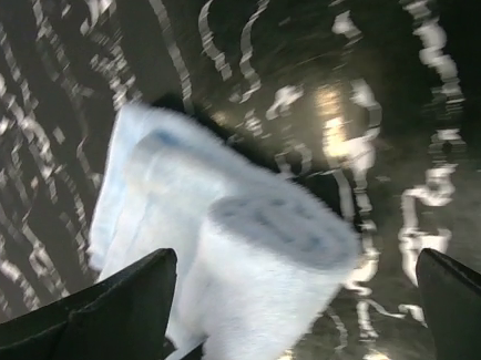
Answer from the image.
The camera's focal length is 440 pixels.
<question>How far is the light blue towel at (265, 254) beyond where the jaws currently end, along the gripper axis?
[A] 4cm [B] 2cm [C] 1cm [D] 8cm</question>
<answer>A</answer>
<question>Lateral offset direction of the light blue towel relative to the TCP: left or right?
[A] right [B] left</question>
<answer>B</answer>
